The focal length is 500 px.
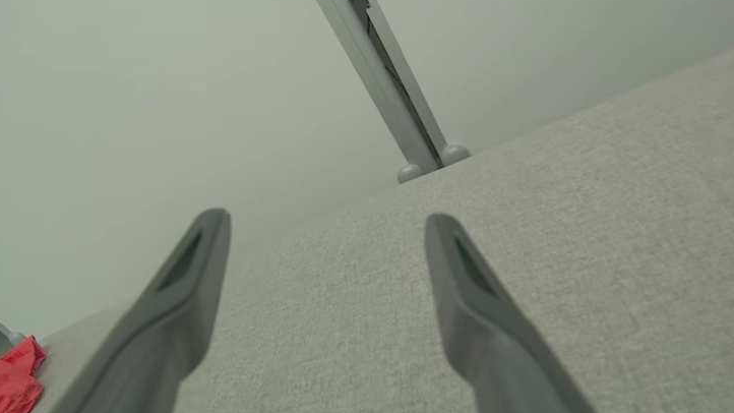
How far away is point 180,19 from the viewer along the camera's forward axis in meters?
0.647

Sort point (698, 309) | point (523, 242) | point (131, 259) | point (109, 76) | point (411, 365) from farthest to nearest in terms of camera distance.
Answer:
point (131, 259), point (109, 76), point (523, 242), point (411, 365), point (698, 309)

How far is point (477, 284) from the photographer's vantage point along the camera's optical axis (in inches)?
3.38

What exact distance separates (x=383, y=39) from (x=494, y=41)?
0.140m

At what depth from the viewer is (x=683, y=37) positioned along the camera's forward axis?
611mm

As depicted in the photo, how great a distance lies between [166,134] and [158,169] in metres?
0.068

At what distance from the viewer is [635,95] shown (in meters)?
0.388

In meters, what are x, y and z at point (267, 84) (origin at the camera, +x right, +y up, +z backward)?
(-0.140, 0.172, -0.690)

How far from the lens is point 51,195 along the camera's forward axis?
830 millimetres

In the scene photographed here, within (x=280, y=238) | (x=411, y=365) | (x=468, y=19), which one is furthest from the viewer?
(x=468, y=19)

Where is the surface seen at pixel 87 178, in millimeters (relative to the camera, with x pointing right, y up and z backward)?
(-470, 48, -803)

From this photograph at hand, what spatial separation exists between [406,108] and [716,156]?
1.518 feet

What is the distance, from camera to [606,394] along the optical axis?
20.0 centimetres

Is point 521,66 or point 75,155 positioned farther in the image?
point 75,155

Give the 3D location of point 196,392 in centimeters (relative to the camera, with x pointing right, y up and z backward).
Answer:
(-11.3, -12.3, -32.4)

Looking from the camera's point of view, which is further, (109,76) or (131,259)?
(131,259)

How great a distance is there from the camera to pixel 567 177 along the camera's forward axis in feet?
1.077

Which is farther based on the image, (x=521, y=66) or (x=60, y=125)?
(x=60, y=125)

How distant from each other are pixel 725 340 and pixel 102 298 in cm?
102.0

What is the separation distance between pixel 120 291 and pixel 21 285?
0.739 feet

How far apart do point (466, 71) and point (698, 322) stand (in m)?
0.504

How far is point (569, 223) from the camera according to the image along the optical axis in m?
0.287

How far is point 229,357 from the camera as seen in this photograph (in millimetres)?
339
